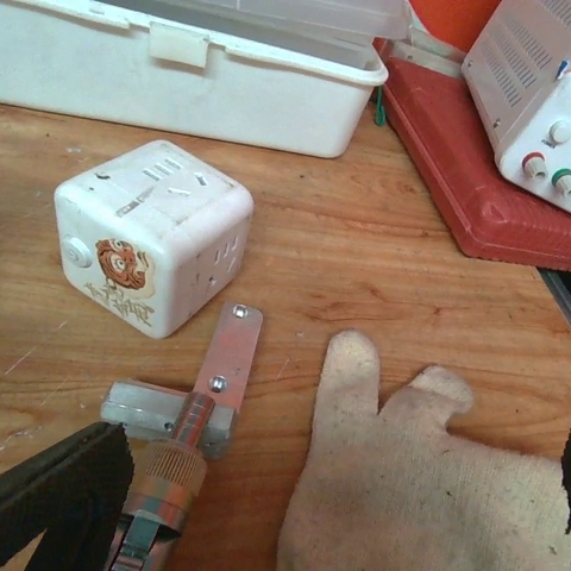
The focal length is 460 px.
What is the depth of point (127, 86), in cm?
27.3
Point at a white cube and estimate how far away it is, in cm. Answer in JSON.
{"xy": [154, 234], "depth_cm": 16.5}
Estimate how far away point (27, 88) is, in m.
0.26
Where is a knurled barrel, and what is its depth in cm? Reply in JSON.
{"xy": [168, 464], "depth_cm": 13.9}
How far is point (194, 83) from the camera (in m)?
0.28
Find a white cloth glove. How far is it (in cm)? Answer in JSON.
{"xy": [441, 488], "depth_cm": 16.4}
